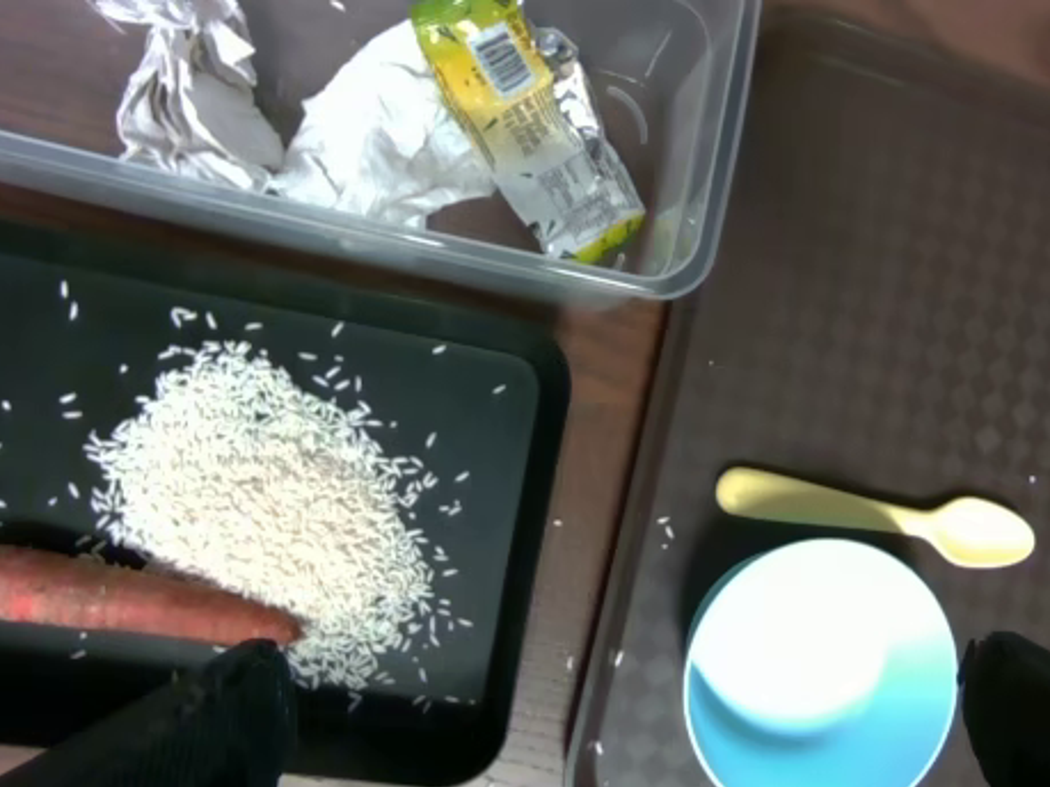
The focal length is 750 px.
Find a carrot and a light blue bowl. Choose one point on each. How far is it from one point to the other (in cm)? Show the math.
Carrot: at (5, 582), depth ≈ 28.0 cm
Light blue bowl: at (824, 655), depth ≈ 34.8 cm
Offset in the image plane ≈ 33.3 cm
Depth offset = 34.8 - 28.0 = 6.8 cm
Straight-line distance = √(offset in the image plane² + depth offset²) = √(33.3² + 6.8²) = 34.0 cm
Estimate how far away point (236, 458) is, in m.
0.314
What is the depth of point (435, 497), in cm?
32.8
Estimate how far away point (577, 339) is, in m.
0.343
